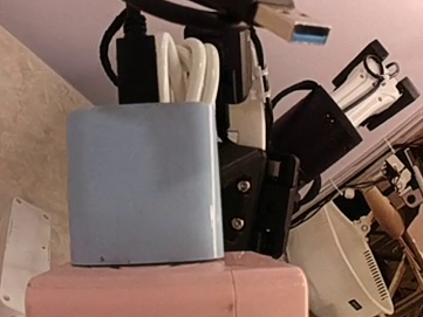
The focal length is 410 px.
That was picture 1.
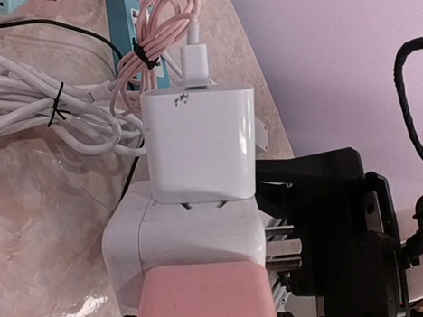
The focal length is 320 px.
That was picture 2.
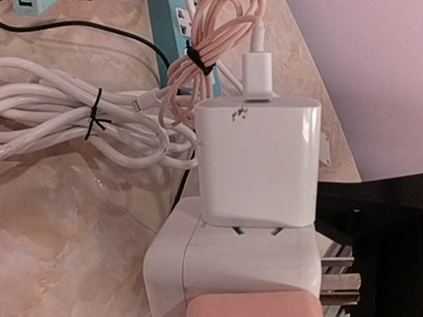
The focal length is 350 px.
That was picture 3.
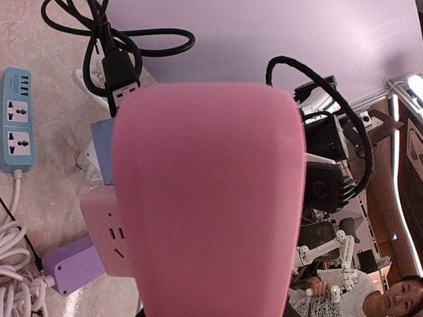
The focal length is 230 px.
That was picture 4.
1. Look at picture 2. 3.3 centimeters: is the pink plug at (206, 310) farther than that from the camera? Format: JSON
{"estimate": true}
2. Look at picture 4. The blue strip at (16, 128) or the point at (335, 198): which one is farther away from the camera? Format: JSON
{"estimate": "blue strip at (16, 128)"}
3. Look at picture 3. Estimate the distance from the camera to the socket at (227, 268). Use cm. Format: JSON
{"estimate_cm": 10.0}
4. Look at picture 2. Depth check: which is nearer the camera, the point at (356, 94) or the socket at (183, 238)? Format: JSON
{"estimate": "socket at (183, 238)"}
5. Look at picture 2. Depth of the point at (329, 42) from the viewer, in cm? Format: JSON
{"estimate_cm": 62.1}
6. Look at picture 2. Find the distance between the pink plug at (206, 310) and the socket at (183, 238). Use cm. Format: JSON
{"estimate_cm": 2.8}
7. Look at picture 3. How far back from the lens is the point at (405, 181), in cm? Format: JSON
{"estimate_cm": 15.5}
